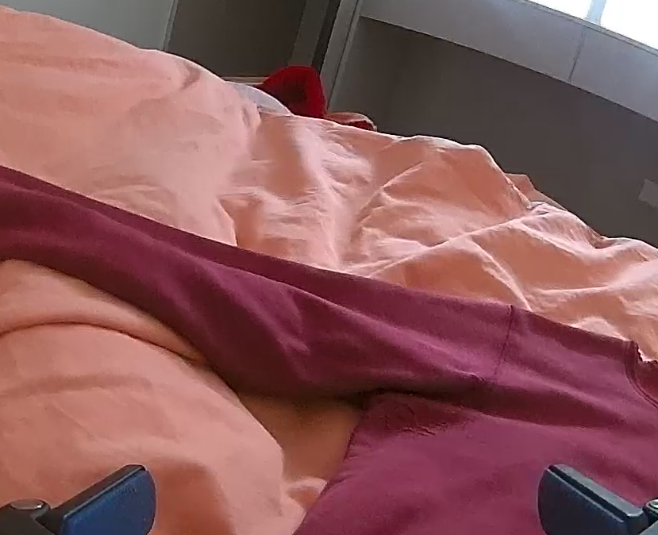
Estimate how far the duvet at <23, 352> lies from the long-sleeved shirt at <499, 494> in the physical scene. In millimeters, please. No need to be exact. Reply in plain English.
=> ~207 mm
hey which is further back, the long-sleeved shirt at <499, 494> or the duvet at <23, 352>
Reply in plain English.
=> The long-sleeved shirt sits farther back.
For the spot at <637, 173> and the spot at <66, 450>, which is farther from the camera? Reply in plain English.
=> It would be the spot at <637, 173>.
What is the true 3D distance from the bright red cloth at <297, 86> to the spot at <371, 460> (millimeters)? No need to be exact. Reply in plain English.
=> I'd say 1125 mm.
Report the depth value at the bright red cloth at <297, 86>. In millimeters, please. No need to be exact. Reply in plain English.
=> Estimated at 1261 mm.
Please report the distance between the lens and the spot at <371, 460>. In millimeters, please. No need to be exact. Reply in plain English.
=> It's 248 mm away.
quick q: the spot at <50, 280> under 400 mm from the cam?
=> Yes.
